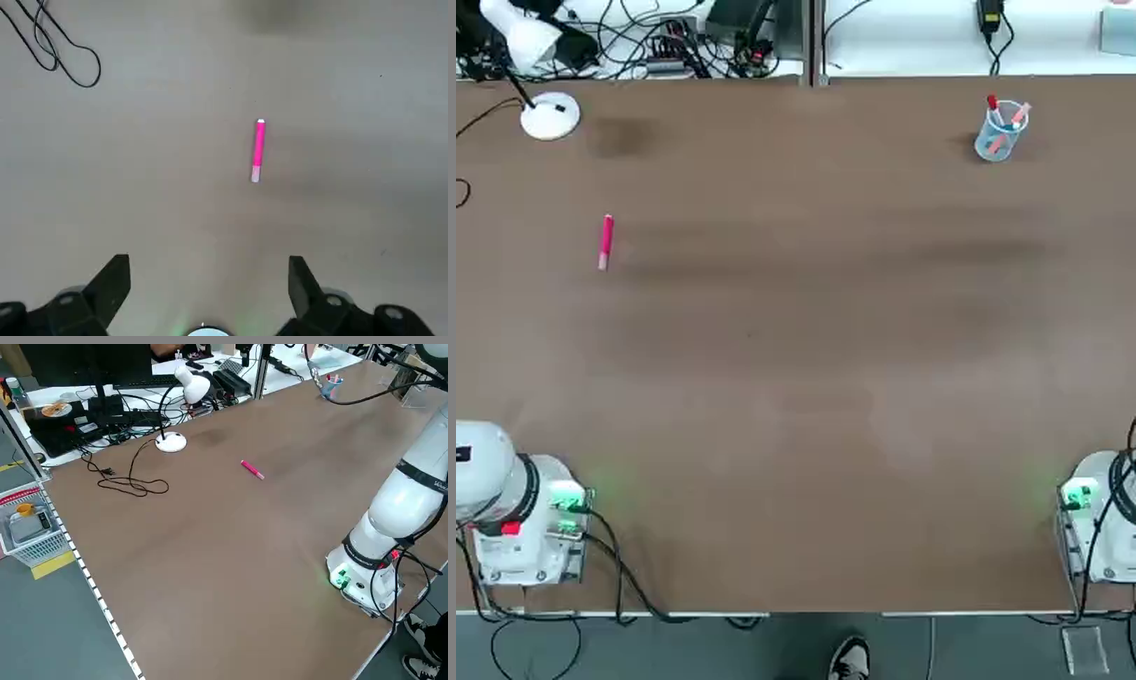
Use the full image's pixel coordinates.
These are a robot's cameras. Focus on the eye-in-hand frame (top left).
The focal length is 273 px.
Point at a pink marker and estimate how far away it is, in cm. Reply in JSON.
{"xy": [258, 150], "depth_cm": 56.6}
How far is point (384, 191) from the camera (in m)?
0.592
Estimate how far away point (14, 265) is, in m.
0.664
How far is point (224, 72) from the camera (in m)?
0.538
